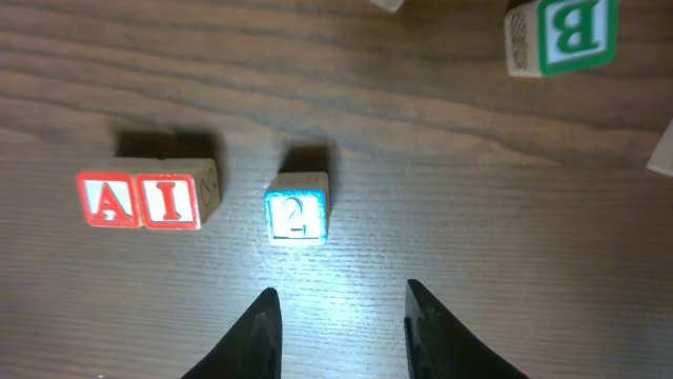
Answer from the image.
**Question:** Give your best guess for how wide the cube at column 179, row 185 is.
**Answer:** 4.0 cm

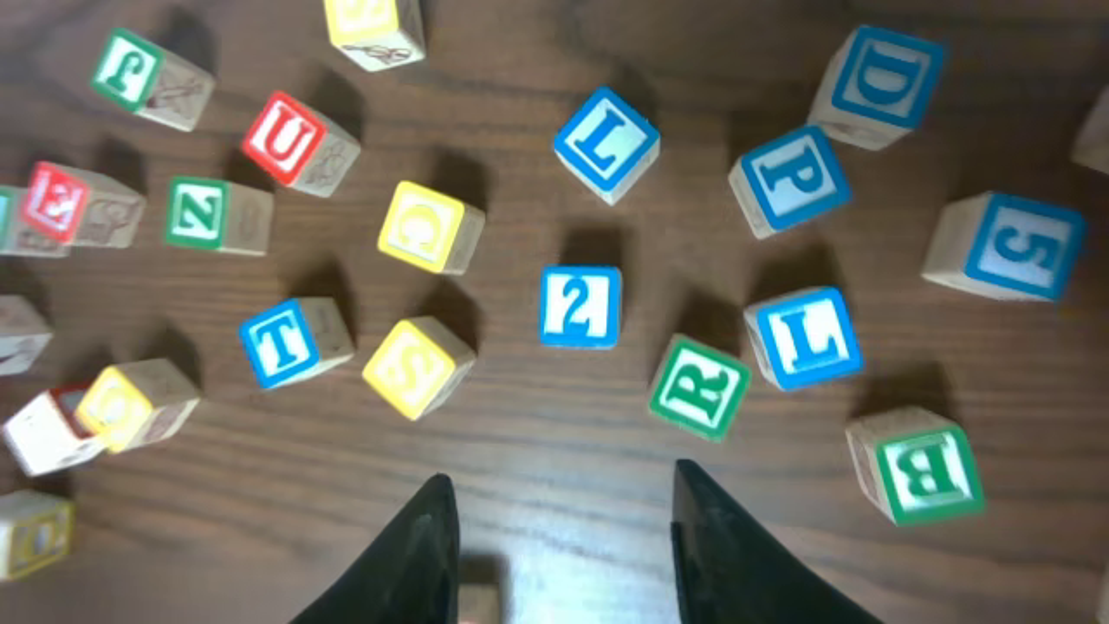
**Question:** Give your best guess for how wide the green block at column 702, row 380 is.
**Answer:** 3.1 cm

